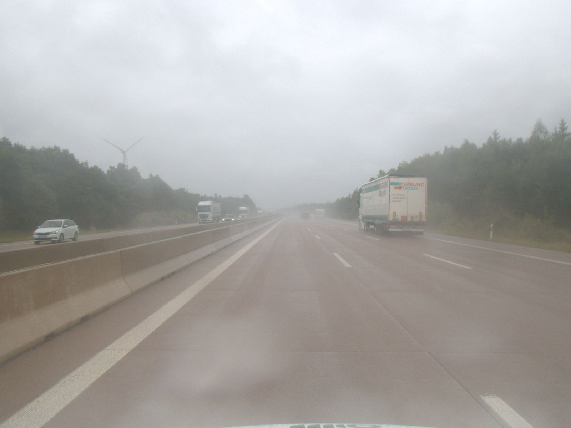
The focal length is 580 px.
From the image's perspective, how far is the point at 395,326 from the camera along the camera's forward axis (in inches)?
309

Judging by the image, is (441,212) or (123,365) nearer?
(123,365)

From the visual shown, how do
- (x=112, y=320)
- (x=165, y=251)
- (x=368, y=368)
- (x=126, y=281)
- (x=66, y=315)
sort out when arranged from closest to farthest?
(x=368, y=368) < (x=66, y=315) < (x=112, y=320) < (x=126, y=281) < (x=165, y=251)

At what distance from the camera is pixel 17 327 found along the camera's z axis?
626 cm

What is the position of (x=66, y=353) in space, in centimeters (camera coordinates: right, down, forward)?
(-237, 144, 634)

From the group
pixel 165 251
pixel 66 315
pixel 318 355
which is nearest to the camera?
pixel 318 355

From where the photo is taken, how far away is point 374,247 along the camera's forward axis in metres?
37.4

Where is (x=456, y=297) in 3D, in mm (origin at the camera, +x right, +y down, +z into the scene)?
(3150, 1466, 10539)

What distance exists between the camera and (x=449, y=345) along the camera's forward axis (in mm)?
6808

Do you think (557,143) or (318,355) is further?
(557,143)

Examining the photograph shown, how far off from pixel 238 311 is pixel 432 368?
153 inches

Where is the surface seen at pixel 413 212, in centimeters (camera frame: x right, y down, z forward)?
(832, -13, 3710)

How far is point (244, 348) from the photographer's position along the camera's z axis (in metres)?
6.57

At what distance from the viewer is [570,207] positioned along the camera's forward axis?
51.0 metres

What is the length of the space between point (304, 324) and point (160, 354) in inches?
92.5

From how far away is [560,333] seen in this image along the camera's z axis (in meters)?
7.38

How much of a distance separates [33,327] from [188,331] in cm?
181

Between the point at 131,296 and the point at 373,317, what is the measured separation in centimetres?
445

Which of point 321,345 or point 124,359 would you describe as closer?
point 124,359

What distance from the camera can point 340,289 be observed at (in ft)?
38.6

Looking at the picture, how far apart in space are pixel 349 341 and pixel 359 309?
2.29 meters

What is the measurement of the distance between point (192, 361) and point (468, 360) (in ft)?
9.61

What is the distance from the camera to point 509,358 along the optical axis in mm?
6143
